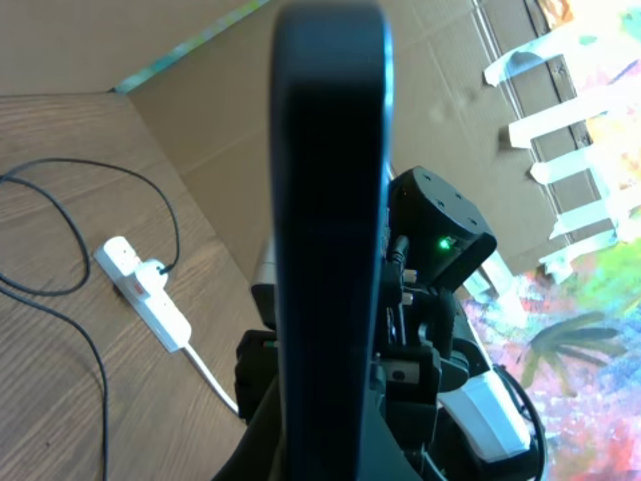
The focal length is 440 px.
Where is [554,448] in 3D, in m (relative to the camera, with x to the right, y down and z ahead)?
(0.697, 0.618, 1.266)

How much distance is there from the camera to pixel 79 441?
0.507 metres

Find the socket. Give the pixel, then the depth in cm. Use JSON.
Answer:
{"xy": [147, 287], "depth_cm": 66.3}

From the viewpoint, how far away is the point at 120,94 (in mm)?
959

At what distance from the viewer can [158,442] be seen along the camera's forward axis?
2.007 feet

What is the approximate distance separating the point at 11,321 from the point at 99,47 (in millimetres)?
436

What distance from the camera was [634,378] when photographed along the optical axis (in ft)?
3.788

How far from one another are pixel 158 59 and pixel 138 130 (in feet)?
0.511

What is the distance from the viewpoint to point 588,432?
1232 millimetres

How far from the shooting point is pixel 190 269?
2.931ft

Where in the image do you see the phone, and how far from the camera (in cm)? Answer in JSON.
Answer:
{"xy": [327, 201], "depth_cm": 4.6}

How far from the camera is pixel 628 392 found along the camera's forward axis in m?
1.171

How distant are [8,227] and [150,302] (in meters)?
0.221

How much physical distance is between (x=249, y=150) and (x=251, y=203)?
13.0 cm

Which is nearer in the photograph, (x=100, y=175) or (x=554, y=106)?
(x=100, y=175)

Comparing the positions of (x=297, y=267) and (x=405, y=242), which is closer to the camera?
(x=297, y=267)

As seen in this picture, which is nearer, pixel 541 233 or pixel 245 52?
pixel 245 52

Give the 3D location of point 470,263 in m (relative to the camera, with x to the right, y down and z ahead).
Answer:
(0.094, 0.015, 0.270)

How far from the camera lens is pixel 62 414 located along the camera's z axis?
19.81 inches
